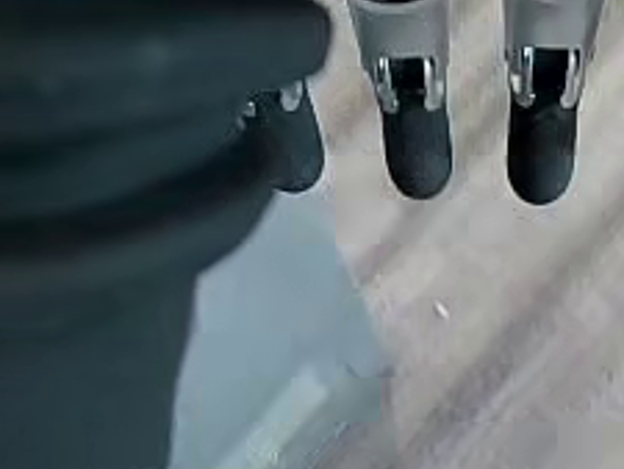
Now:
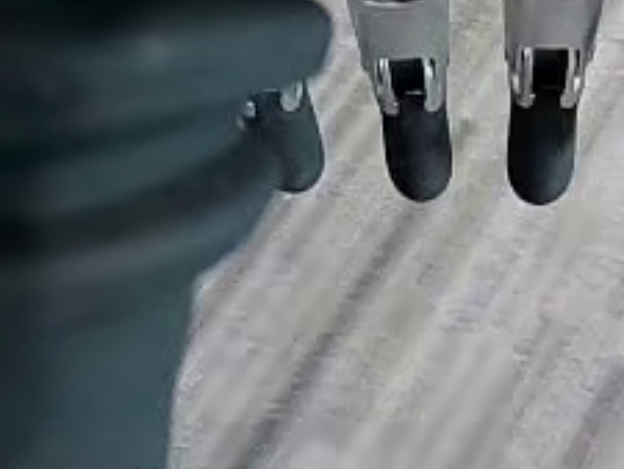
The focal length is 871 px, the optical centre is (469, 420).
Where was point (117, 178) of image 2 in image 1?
on the gripper
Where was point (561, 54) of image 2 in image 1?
on the gripper
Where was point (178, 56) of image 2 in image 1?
on the gripper
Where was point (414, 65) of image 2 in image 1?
on the gripper
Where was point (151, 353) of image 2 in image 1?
on the gripper
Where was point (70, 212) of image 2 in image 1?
on the gripper
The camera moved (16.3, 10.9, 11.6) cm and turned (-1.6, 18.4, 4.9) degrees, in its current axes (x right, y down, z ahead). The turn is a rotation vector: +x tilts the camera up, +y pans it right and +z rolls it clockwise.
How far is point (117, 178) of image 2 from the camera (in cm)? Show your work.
Match in image 1: it moves with the camera, so can't triangulate
Depth by eye ≈ 5.1 cm
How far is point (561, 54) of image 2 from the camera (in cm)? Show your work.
Match in image 1: it moves with the camera, so can't triangulate
Depth by eye ≈ 14.9 cm
